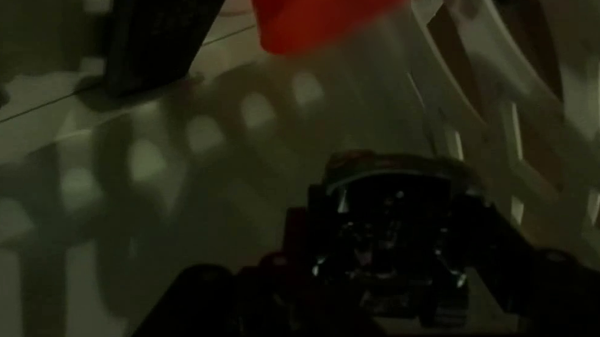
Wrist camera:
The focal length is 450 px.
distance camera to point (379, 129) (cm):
36.2
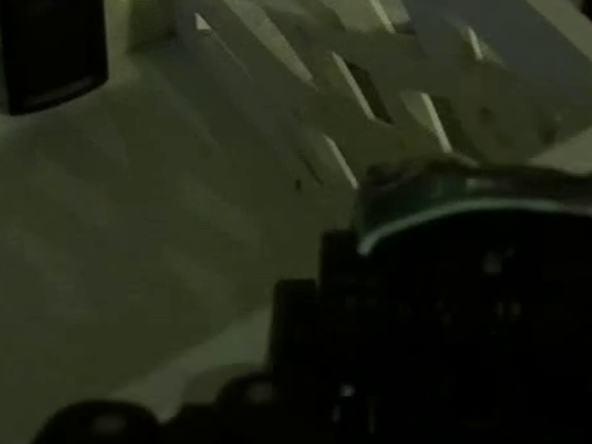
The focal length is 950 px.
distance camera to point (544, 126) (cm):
32.9
